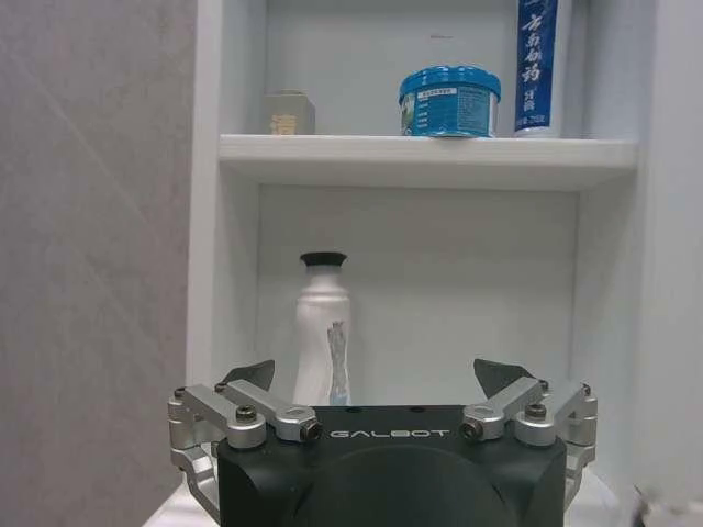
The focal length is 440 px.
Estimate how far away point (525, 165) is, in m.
0.27
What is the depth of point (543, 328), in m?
0.36
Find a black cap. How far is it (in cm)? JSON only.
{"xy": [324, 259], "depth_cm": 31.3}
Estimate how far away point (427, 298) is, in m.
0.37
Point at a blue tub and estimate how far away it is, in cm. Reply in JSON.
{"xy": [449, 101], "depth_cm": 26.6}
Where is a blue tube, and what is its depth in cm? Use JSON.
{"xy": [537, 65], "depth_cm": 32.2}
